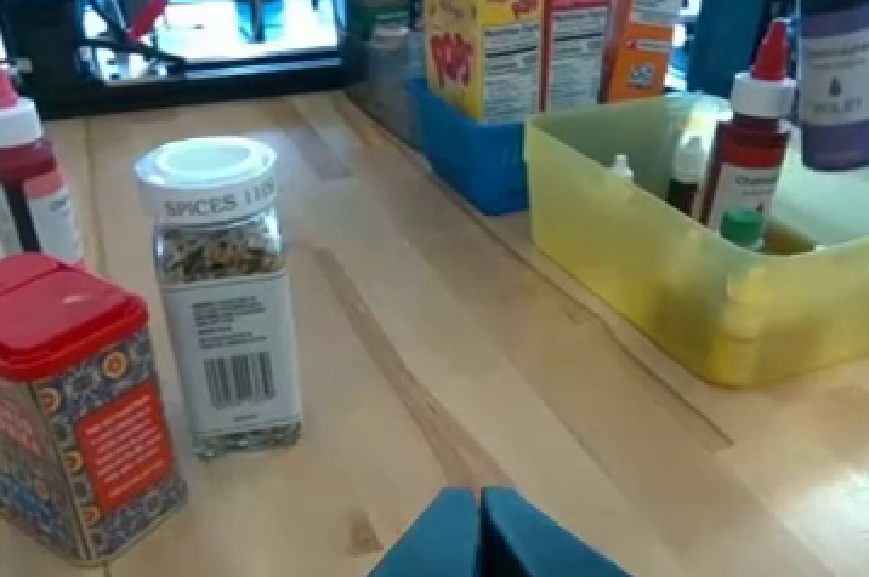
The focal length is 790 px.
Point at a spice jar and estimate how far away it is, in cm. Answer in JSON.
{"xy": [205, 178], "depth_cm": 24.1}
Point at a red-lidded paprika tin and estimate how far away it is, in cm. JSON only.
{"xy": [30, 326], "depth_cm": 22.1}
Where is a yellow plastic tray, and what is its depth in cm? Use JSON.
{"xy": [758, 316], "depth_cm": 31.1}
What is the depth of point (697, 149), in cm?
44.5
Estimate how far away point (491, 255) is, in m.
0.434
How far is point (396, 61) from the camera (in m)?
0.552
